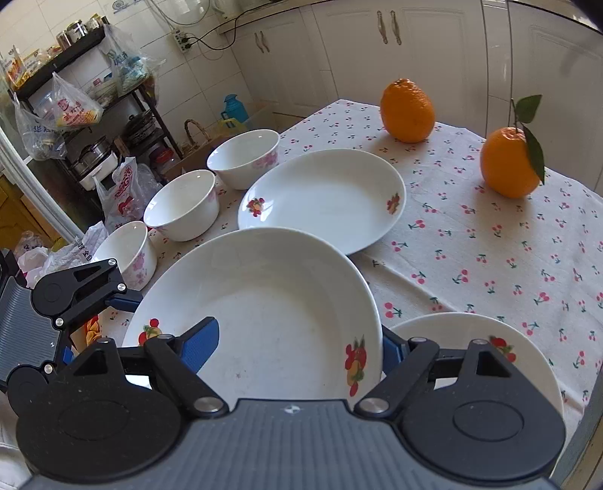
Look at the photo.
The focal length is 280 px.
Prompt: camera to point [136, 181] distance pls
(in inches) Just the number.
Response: 44.7

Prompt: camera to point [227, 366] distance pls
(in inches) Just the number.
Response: 6.1

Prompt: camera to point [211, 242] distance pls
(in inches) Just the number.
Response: 7.1

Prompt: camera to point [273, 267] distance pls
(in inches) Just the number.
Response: 6.8

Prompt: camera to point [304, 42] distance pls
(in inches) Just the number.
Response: 42.1

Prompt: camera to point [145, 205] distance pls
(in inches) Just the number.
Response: 45.3

